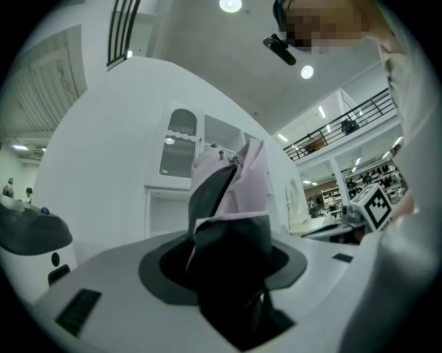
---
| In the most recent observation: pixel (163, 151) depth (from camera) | 500 mm |
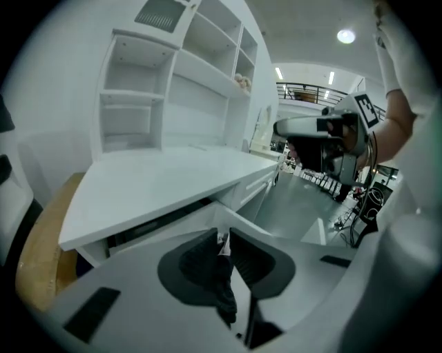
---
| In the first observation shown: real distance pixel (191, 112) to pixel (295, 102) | 5159 mm |
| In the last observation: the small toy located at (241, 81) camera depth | 598 mm |
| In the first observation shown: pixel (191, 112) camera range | 703 mm |
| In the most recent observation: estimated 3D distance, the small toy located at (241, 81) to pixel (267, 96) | 1210 mm |
